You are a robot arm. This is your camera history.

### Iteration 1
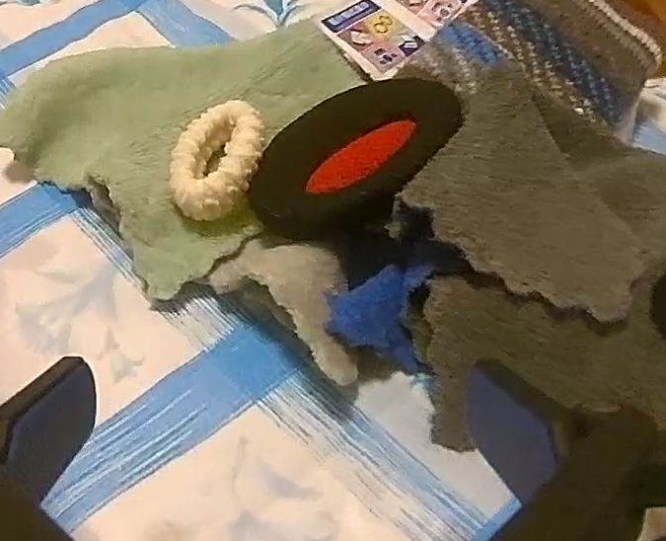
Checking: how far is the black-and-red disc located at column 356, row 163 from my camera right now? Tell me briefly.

It's roughly 27.0 centimetres from the lens.

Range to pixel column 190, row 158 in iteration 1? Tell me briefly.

27.6 centimetres, roughly.

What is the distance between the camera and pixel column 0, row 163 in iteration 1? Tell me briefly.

Pixel column 0, row 163 in iteration 1 sits about 31.9 centimetres away.


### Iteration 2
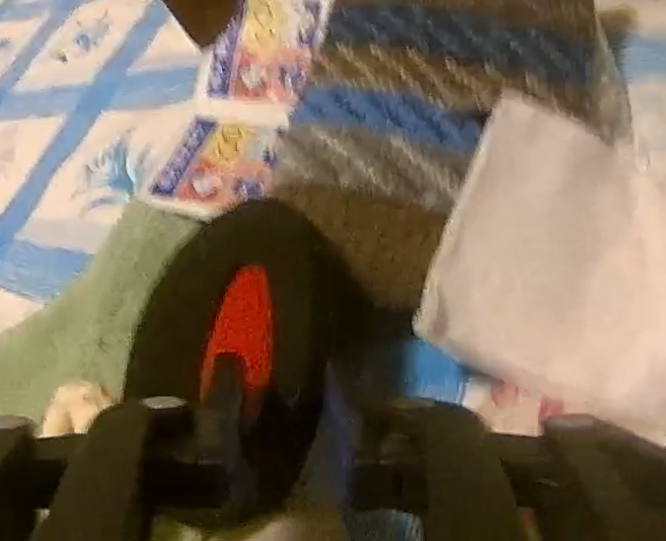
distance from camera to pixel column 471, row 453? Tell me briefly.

Roughly 9.3 centimetres from the viewpoint.


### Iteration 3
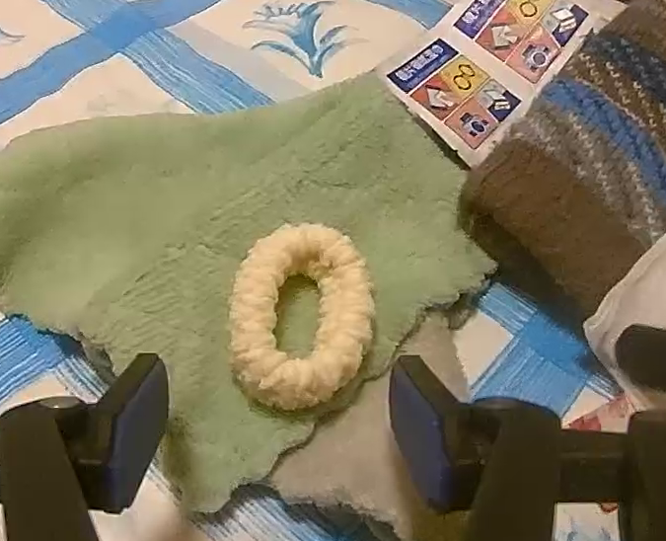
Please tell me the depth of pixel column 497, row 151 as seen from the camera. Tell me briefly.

It's roughly 23.2 centimetres from the lens.

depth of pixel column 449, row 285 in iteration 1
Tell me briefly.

Roughly 23.9 centimetres from the viewpoint.

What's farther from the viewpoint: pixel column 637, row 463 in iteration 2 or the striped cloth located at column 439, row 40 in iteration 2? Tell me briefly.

Probably the striped cloth located at column 439, row 40 in iteration 2.


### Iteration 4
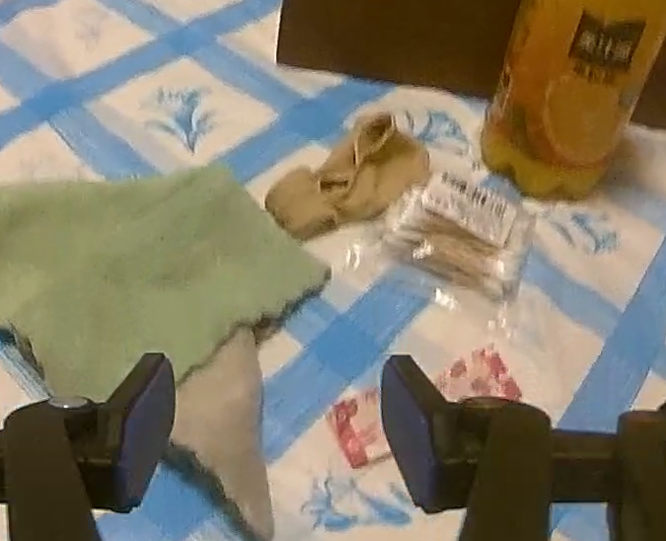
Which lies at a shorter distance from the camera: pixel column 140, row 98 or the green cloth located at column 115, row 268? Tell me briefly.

The green cloth located at column 115, row 268, I think.

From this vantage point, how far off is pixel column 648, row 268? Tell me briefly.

41.0 centimetres from the camera.

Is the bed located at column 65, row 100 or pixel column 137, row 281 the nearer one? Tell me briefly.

Pixel column 137, row 281, by the look of it.

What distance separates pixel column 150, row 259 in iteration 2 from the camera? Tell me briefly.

It's 22.4 centimetres away.

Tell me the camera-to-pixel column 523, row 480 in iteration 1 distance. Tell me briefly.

Roughly 11.5 centimetres from the viewpoint.

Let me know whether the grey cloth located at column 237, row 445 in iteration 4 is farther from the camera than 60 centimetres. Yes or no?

no

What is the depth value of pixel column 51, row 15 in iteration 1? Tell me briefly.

It's roughly 39.6 centimetres from the lens.

